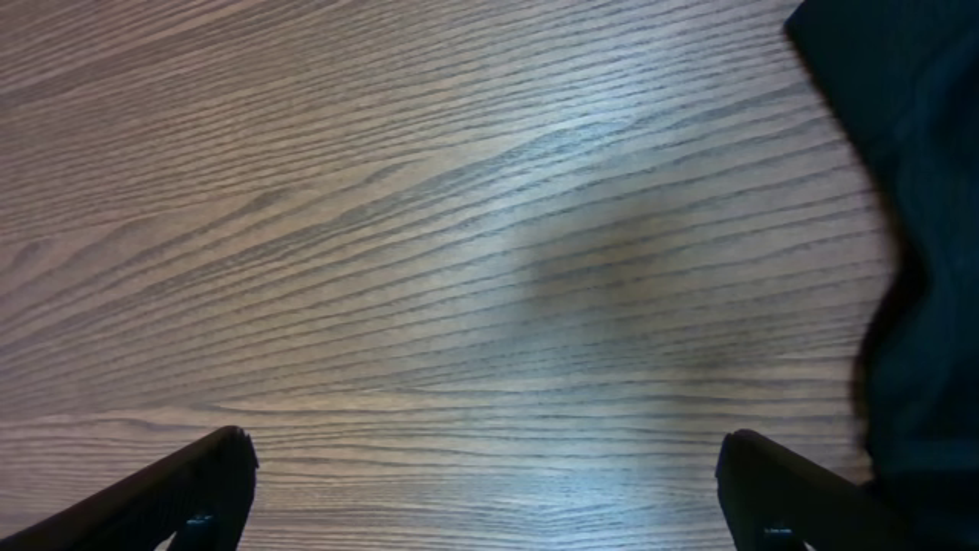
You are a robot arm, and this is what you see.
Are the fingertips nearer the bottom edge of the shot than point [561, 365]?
Yes.
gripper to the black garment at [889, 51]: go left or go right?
Right.
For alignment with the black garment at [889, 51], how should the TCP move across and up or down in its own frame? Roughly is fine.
Right: 0.15 metres; up: 0.07 metres.
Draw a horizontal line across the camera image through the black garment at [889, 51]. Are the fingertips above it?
No.
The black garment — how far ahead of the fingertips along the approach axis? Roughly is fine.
0.14 metres.
